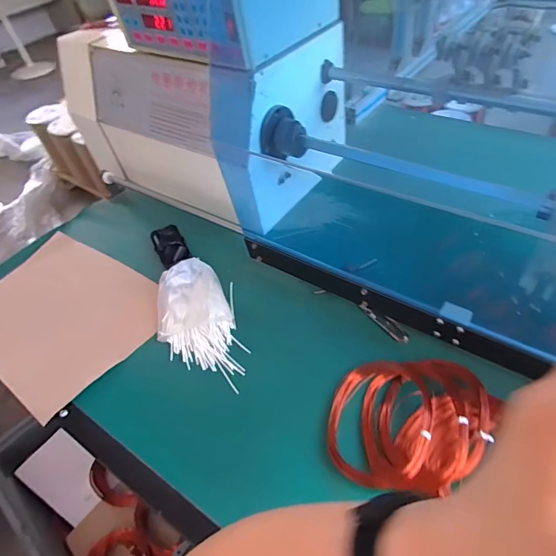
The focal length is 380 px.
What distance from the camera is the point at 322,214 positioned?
28.78 inches

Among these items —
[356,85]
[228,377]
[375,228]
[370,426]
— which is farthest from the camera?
[356,85]

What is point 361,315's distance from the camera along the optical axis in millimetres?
575

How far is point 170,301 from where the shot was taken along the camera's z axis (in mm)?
623

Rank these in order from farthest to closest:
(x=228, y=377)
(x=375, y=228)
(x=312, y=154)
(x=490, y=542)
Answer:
(x=312, y=154) → (x=375, y=228) → (x=228, y=377) → (x=490, y=542)

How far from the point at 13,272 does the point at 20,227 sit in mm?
1903

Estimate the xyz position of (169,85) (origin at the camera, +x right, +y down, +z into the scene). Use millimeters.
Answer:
(-182, -333, 711)

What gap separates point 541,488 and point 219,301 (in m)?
0.54

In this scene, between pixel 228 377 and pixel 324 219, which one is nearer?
pixel 228 377

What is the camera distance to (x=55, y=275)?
833 millimetres

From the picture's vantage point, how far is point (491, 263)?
1.867ft

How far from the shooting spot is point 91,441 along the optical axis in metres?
0.52

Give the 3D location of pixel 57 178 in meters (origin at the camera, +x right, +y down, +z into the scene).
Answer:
(-1.343, -0.608, 2.572)

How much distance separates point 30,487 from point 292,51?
1.23m

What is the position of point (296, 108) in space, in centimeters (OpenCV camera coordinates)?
(3.9, -29.2, 68.1)

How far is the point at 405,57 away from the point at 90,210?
925 mm

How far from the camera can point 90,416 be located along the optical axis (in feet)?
1.73

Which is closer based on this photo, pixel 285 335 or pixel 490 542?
pixel 490 542

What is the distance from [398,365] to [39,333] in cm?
73.2

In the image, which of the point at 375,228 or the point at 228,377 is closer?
the point at 228,377

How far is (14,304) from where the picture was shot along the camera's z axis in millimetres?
791

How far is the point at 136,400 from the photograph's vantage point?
1.751ft

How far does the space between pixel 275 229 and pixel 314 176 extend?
14.7 centimetres
